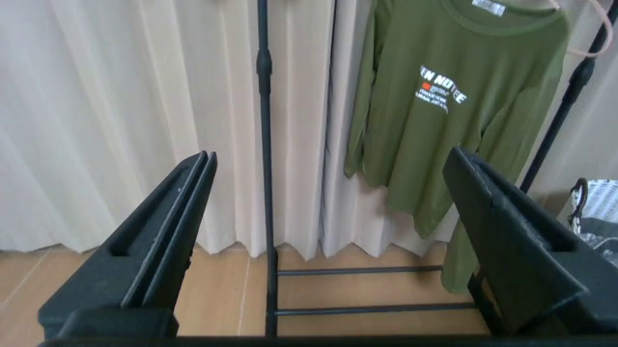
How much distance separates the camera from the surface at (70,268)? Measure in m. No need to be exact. 1.21
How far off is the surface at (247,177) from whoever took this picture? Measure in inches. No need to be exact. 43
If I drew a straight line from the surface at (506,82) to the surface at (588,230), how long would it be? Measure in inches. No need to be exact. 32
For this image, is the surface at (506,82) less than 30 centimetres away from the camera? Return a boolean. False
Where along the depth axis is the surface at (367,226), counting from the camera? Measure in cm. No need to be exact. 122
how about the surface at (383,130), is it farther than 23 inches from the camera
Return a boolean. True
